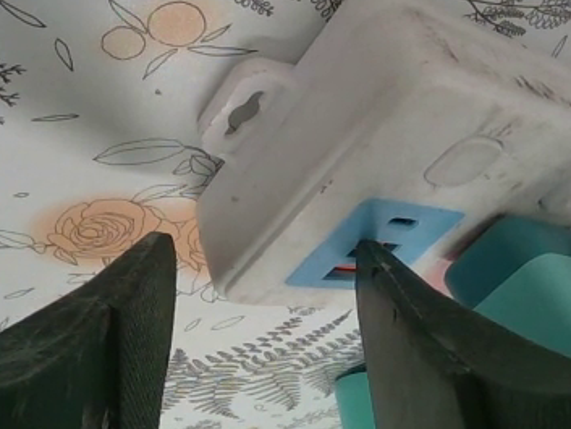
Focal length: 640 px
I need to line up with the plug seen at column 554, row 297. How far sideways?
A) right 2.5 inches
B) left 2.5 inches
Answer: A
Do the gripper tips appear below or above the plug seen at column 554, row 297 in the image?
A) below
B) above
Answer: B
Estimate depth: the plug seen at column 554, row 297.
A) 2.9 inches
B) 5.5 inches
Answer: B
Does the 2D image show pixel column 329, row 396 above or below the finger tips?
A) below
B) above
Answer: A
